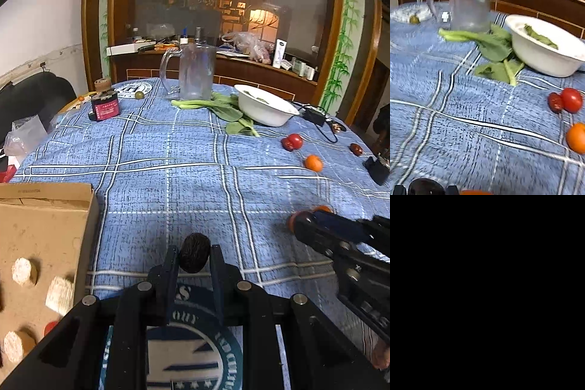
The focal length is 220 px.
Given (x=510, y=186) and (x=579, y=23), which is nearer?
(x=510, y=186)

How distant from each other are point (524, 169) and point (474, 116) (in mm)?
76

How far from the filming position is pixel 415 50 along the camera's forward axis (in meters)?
0.343

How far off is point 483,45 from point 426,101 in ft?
0.591

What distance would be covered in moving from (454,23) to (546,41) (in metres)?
0.179

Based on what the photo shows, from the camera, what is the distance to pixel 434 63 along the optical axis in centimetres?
30.9

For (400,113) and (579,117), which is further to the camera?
(579,117)

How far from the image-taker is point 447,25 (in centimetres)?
46.1

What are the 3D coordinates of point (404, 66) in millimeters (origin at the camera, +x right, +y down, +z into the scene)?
(-117, -47, 292)

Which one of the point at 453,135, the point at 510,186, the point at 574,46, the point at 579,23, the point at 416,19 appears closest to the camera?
the point at 510,186

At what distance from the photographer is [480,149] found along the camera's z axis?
0.192 meters

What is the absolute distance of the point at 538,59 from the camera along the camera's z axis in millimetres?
309

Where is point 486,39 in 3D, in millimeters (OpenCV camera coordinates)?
(3, -103, 372)

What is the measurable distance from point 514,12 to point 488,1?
574 mm

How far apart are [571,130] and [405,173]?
0.564ft

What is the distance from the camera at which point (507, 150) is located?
19.3cm

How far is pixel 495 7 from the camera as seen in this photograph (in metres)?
0.934

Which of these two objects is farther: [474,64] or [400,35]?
[400,35]

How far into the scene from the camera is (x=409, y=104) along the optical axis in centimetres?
22.9

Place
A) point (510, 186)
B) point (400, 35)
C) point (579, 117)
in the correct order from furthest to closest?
point (400, 35)
point (579, 117)
point (510, 186)

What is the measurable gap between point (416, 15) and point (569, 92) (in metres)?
0.413

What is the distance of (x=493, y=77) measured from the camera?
275mm

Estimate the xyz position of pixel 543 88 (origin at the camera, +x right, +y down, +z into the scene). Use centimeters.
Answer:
(7.8, -1.4, 29.4)
